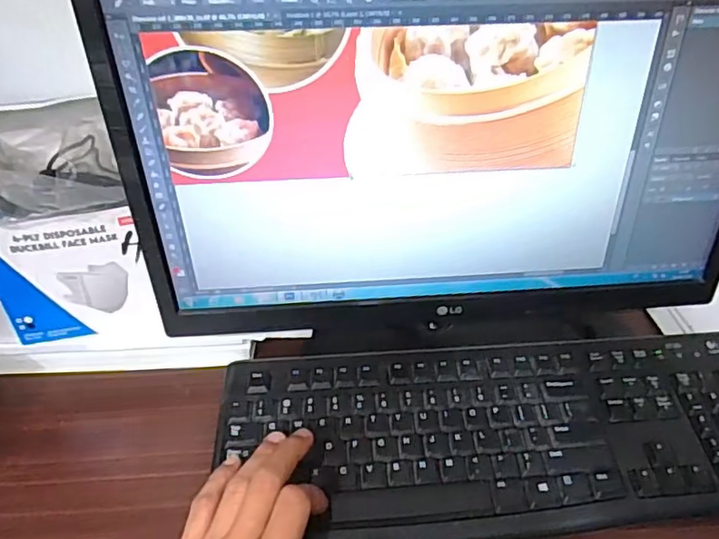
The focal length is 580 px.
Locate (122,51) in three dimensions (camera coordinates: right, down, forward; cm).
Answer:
(-13.5, -12.5, 33.1)

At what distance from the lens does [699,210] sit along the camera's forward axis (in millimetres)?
415

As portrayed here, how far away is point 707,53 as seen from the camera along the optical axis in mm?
343

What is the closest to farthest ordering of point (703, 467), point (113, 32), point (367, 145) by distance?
point (113, 32) → point (367, 145) → point (703, 467)

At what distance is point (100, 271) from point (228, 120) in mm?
185

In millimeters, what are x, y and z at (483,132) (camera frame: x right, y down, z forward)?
(81, -90, 369)

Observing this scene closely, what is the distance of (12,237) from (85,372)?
16.1 centimetres

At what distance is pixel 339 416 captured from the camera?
450 mm

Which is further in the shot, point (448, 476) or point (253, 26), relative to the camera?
point (448, 476)

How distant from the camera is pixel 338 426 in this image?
0.443 meters

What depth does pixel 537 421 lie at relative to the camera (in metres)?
0.441

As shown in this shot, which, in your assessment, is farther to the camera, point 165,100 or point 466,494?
point 466,494

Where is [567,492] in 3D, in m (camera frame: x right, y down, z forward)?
(0.146, 0.155, 0.403)

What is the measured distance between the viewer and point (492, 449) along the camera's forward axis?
1.398 ft

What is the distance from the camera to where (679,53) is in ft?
1.125

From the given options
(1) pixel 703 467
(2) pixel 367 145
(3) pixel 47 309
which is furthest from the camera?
(3) pixel 47 309

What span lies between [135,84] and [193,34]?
48 mm

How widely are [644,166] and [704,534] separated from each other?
25.5cm

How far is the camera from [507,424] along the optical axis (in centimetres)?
44.1

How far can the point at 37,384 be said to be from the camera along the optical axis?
0.532 metres

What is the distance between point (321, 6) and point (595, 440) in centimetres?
35.6

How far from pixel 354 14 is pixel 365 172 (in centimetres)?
10.2

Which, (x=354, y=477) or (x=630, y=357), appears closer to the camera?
(x=354, y=477)
